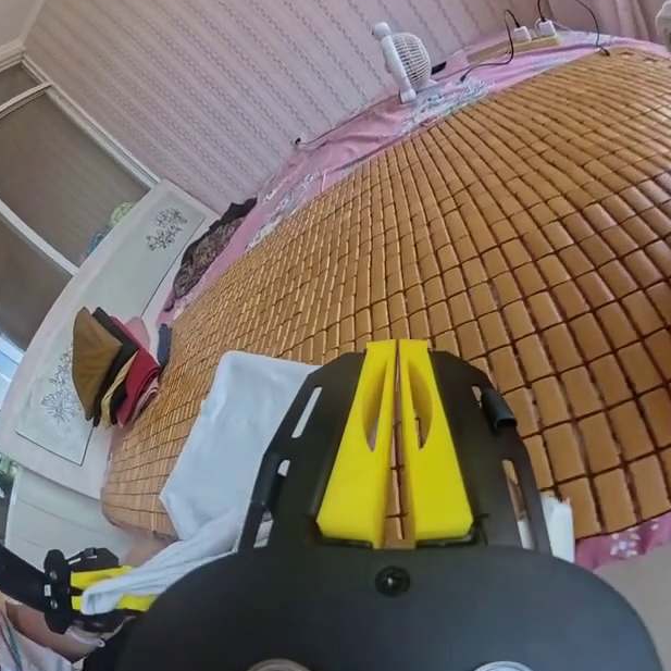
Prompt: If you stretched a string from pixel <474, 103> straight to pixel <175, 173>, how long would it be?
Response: ~1951 millimetres

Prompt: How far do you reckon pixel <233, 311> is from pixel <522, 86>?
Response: ~859 millimetres

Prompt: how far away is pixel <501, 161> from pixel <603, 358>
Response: ~336 millimetres

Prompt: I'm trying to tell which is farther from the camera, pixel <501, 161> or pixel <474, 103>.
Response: pixel <474, 103>

